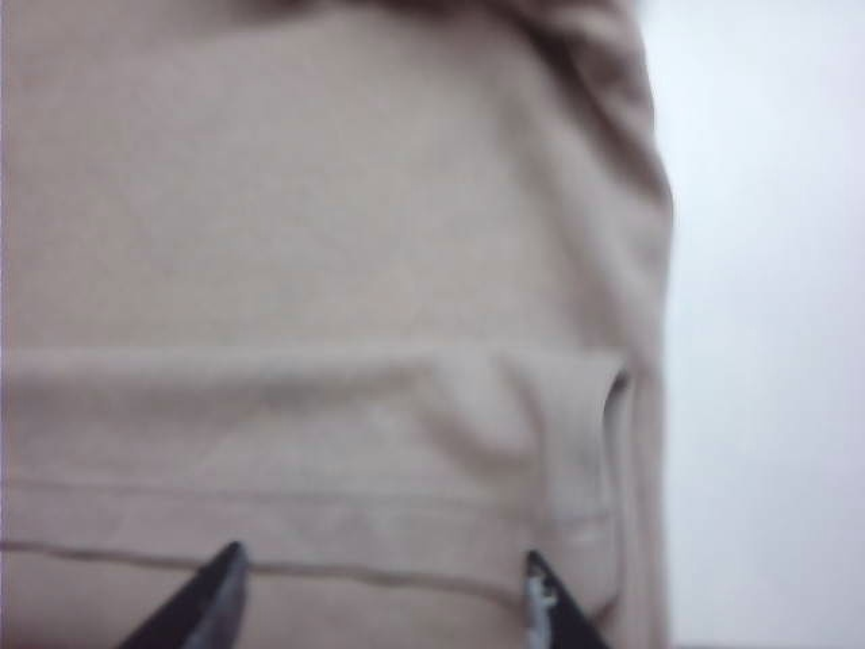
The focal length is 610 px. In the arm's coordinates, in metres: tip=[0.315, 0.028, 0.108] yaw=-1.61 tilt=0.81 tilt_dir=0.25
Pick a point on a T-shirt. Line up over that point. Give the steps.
T-shirt: pixel (299, 203)
Going straight down, the gripper lands at: (492, 518)
Error right in the picture ≈ -0.062 m
Error up in the picture ≈ 0.097 m
Picture right, in the arm's axes = (cos(yaw), sin(yaw)) = (cos(-1.61), sin(-1.61)) = (-0.039, -0.999)
Picture up, in the arm's axes = (-sin(yaw), cos(yaw)) = (0.999, -0.039)
Move = error right × picture right + error up × picture up = -0.062 × (-0.039, -0.999) + 0.097 × (0.999, -0.039) = (0.099, 0.058) m
Goal = tip + move = (0.315, 0.028) + (0.099, 0.058) = (0.414, 0.086) m
Length of the move = √(0.099² + 0.058²) = 0.115 m
Lined up before the move (within 0.02 m)? 0.115 ≥ 0.02, so no
